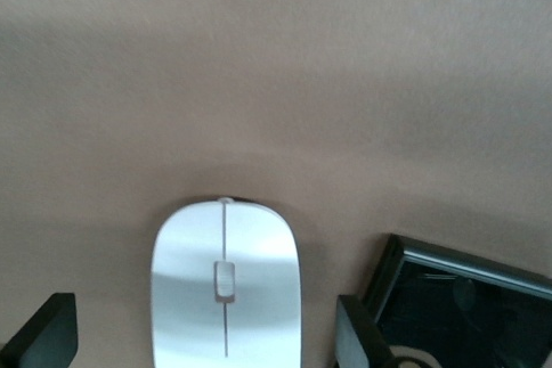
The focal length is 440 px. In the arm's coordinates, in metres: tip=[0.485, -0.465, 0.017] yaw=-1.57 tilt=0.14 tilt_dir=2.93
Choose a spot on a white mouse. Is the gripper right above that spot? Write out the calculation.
White mouse: pixel (226, 284)
Spot straight below the gripper: (206, 319)
Gap right in the picture ≈ 0.008 m
Gap up in the picture ≈ 0.015 m
Picture right, in the arm's axes = (cos(yaw), sin(yaw)) = (cos(-1.57), sin(-1.57)) = (0.001, -1.000)
Picture up, in the arm's axes = (-sin(yaw), cos(yaw)) = (1.000, 0.001)
Move = gap right × picture right + gap up × picture up = 0.008 × (0.001, -1.000) + 0.015 × (1.000, 0.001) = (0.015, -0.008) m
New position = tip + move = (0.485, -0.465) + (0.015, -0.008) = (0.500, -0.473) m
Length of the move = √(0.015² + (-0.008)²) = 0.017 m
Lined up (within 0.02 m)? 0.017 < 0.02, so yes
